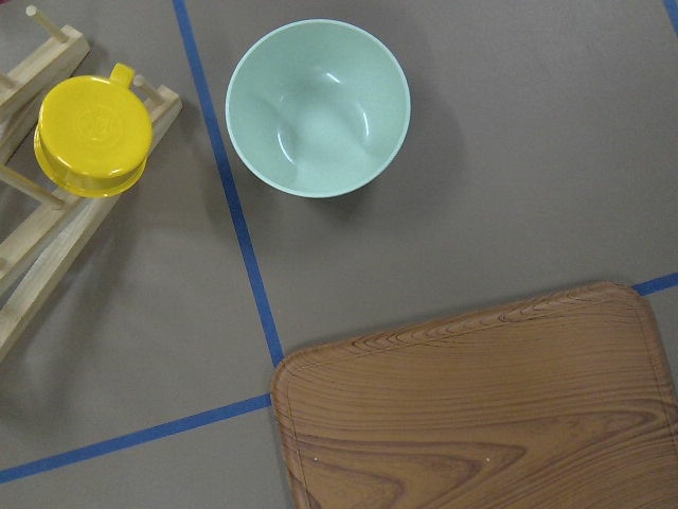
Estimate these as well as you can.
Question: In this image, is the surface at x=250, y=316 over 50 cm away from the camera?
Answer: No

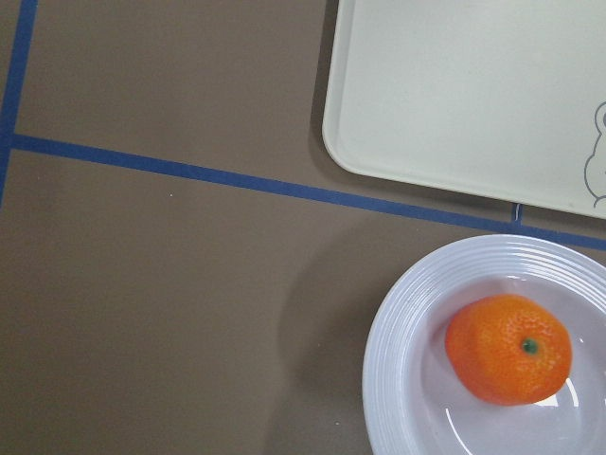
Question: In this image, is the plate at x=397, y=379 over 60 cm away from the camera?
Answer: No

